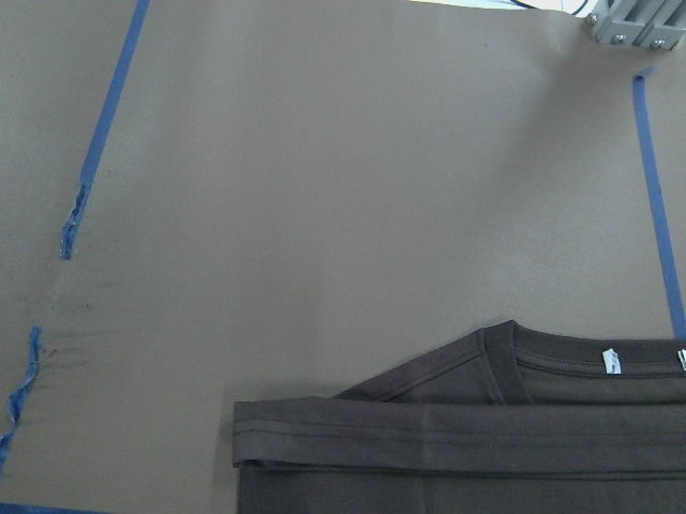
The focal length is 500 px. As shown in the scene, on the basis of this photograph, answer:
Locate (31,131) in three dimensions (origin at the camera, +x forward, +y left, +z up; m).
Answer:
(0.350, 0.220, 0.091)

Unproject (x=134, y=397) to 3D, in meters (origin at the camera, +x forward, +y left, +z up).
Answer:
(0.287, 0.120, -0.079)

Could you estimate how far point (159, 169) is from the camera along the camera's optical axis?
0.344 metres

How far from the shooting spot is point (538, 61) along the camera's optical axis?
0.399m

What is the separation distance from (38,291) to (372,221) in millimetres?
215

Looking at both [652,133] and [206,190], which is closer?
[206,190]

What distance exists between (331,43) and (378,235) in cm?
17.0

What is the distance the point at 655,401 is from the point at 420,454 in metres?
0.148

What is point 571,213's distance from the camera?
0.348 metres

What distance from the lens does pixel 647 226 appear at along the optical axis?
0.347 m

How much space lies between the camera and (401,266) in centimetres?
32.7

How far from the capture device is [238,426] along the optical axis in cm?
28.1

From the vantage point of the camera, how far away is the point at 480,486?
0.276 metres

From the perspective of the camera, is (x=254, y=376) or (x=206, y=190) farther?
(x=206, y=190)

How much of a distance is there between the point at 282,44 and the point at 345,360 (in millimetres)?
252

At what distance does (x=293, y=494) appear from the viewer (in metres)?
0.272

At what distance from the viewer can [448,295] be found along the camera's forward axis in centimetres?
32.0

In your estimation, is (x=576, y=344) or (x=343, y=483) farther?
(x=576, y=344)

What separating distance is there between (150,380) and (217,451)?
0.187 feet

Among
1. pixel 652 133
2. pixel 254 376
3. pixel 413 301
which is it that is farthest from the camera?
pixel 652 133

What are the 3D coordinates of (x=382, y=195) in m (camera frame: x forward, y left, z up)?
(0.346, -0.027, 0.045)

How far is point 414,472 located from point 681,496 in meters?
0.152

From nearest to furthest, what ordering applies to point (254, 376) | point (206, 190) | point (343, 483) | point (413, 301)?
1. point (343, 483)
2. point (254, 376)
3. point (413, 301)
4. point (206, 190)
